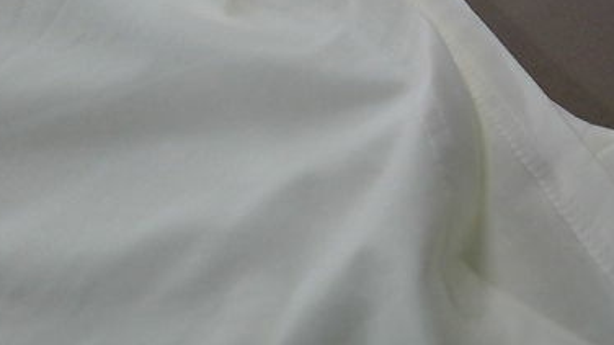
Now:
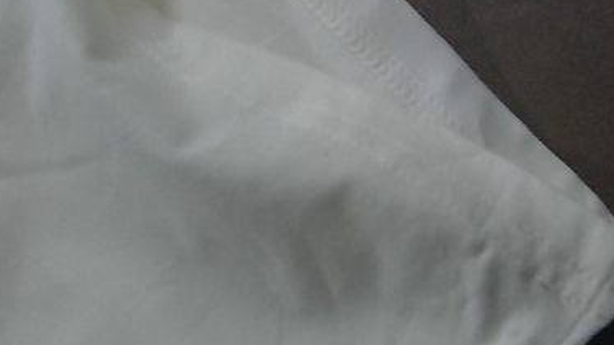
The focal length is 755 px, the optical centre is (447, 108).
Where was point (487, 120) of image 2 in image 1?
out of view
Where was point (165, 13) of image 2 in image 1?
[482, 276]
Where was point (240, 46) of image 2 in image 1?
[562, 332]
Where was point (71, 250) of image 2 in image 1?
out of view
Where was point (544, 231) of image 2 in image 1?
out of view
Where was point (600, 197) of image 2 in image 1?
out of view
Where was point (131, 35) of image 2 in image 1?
[454, 298]
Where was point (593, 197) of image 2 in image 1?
out of view
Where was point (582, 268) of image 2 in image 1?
out of view
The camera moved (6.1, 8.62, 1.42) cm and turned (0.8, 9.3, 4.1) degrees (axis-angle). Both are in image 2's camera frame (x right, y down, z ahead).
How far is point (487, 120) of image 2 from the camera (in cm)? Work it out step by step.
Match in image 1: out of view, so can't triangulate
Estimated depth ≈ 18.9 cm
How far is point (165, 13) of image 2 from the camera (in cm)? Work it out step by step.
Match in image 1: (482, 276)
Lens distortion: small
Without the rotation = (482, 276) rotated by (-0.8, -9.3, -4.1) degrees = (372, 289)
Shift in y = 289 − 13 = 276 px
Pixels from centre = 289 − 108 = 181 px
Depth = (focal length × move down − pixels from centre × move ahead) / shift = (755 × 8.62 − 181 × 1.42) / 276 = (6508.1 − 257.02) / 276 = 6251.08 / 276 = 22.6 cm
